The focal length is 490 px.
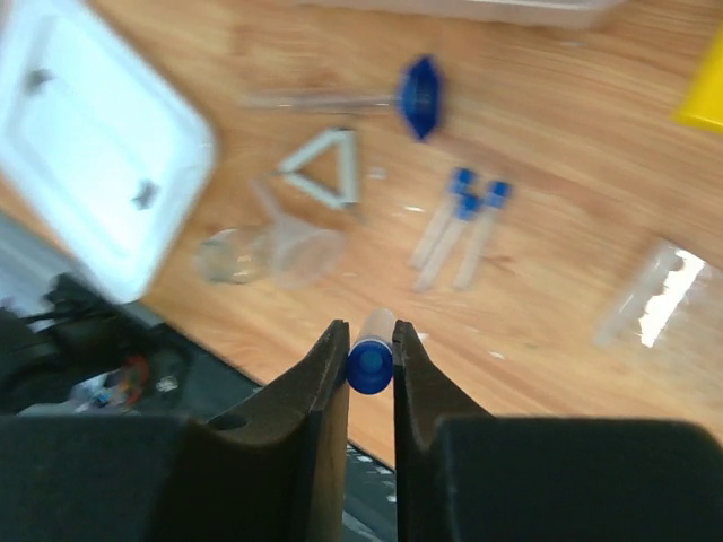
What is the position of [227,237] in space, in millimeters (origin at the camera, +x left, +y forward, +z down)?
(99, 370, -25)

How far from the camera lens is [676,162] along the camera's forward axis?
0.284 m

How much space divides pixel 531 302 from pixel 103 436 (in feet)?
1.096

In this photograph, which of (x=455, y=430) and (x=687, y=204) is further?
(x=687, y=204)

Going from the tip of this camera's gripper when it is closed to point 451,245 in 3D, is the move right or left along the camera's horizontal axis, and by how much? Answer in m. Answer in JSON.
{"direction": "right", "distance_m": 0.063}

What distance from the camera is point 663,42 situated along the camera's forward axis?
0.276 m

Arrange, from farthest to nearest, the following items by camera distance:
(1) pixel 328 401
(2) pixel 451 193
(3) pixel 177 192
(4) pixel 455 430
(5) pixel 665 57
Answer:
1. (3) pixel 177 192
2. (2) pixel 451 193
3. (5) pixel 665 57
4. (1) pixel 328 401
5. (4) pixel 455 430

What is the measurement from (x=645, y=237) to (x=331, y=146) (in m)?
0.237

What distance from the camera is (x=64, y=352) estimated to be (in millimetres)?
455

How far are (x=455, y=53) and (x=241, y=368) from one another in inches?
13.18

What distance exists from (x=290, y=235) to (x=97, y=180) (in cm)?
25.9

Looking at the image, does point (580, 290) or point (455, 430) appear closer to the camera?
point (455, 430)

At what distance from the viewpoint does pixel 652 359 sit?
308 millimetres

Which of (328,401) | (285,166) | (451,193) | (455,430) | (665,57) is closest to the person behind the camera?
(455,430)

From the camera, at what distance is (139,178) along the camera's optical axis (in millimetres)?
485

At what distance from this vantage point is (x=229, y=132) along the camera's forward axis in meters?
0.431

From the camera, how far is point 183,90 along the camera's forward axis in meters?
0.447

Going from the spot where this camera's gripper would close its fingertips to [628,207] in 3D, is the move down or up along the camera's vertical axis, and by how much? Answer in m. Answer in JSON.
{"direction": "up", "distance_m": 0.060}

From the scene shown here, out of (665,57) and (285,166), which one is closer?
(665,57)

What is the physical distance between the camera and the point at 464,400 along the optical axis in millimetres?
82

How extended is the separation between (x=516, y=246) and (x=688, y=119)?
0.128m

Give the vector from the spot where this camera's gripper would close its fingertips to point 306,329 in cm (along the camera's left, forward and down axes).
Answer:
(5.1, 28.1, 3.2)

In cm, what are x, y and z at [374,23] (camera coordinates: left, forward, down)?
(-1.0, 35.5, -18.3)

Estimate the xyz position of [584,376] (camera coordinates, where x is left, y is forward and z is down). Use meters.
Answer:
(-0.157, 0.330, 0.074)

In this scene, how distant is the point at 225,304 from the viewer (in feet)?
1.534

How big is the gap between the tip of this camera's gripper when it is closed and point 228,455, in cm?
10.6

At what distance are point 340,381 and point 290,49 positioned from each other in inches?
13.93
